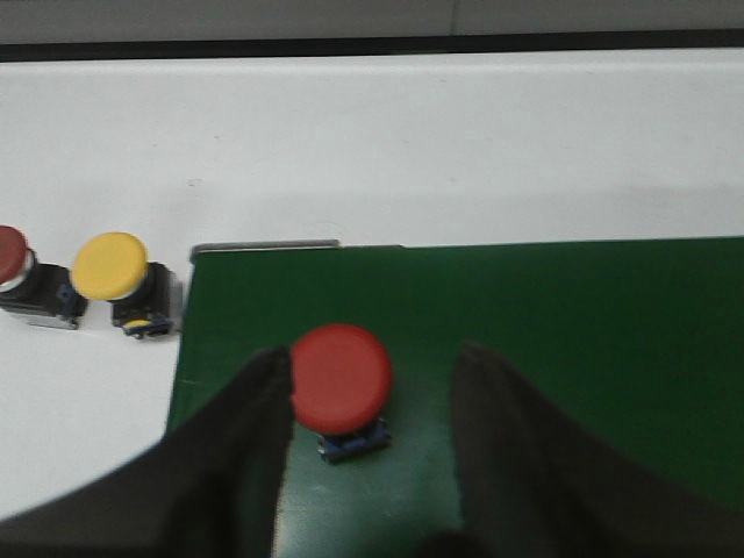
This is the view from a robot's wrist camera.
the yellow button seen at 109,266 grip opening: 3.8 cm
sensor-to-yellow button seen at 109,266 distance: 29.7 cm
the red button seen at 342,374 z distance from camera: 21.6 cm
